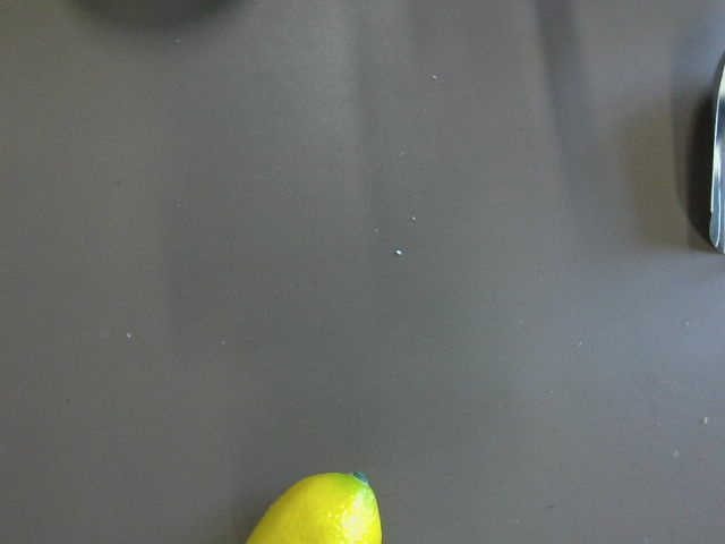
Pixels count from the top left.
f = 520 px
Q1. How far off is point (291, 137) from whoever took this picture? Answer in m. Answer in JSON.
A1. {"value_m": 0.335}

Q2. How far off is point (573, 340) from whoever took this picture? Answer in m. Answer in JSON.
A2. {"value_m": 0.314}

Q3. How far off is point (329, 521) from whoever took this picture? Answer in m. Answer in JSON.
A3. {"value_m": 0.244}

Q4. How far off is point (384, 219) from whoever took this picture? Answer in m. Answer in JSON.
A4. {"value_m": 0.326}

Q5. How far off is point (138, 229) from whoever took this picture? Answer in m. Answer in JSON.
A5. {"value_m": 0.322}

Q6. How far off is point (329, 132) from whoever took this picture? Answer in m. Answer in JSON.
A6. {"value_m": 0.336}

